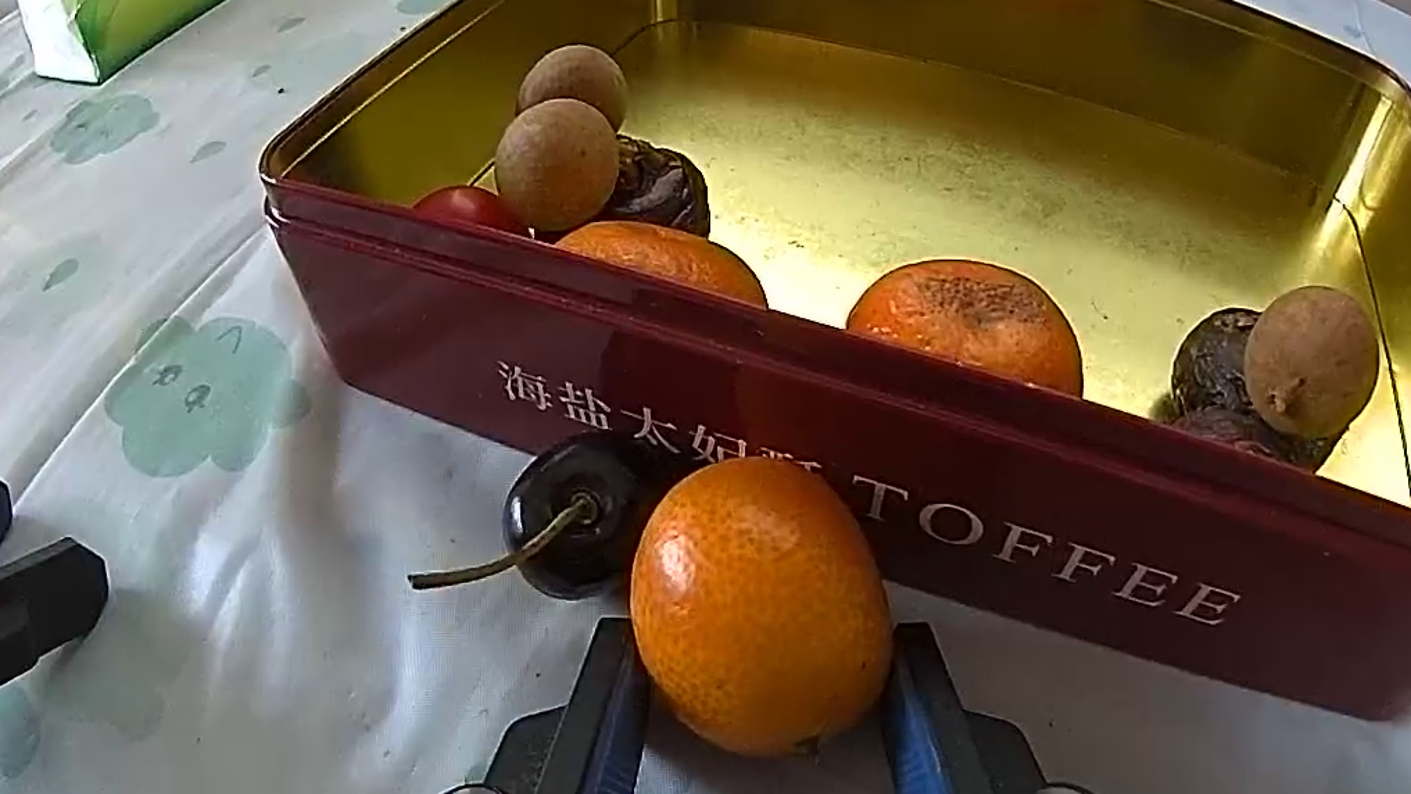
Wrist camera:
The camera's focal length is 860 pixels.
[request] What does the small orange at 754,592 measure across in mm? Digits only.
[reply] 32
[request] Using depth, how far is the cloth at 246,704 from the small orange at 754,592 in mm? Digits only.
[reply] 92
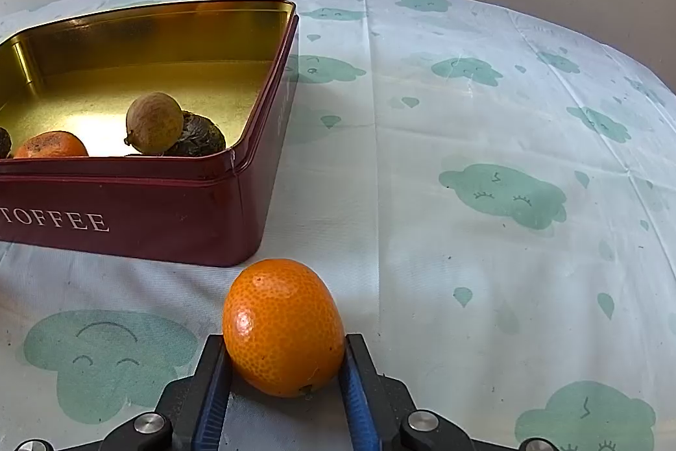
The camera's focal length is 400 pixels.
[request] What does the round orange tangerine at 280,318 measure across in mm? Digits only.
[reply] 32
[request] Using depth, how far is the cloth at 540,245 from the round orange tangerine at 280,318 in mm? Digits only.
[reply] 132
